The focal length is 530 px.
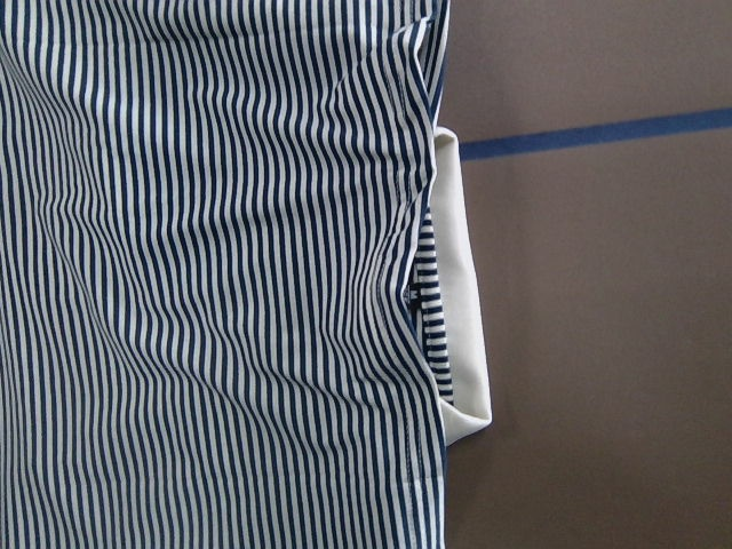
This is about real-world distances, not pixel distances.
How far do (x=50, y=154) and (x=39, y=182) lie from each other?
19mm

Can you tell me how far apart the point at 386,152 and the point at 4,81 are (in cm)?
23.1

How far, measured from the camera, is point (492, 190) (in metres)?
0.28

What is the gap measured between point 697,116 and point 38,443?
0.41 metres

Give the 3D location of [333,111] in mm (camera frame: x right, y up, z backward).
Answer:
(-18, 84, -275)

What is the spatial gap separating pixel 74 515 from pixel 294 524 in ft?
0.45

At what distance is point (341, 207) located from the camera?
27.9cm

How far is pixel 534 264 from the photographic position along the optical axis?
11.02 inches

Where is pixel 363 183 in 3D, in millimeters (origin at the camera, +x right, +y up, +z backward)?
(-2, 46, -274)

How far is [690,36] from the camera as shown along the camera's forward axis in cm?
26.6

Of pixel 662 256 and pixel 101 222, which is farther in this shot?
pixel 101 222

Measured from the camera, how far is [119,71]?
0.973 ft

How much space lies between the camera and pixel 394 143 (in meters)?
0.27

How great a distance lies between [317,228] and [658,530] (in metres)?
0.24

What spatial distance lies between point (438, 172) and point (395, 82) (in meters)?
0.05

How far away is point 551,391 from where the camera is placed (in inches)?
11.10

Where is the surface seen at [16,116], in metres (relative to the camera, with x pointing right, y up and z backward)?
(-0.206, 0.092, -0.309)

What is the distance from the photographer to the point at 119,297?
1.006ft

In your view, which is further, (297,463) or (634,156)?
(297,463)

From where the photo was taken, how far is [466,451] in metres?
0.29
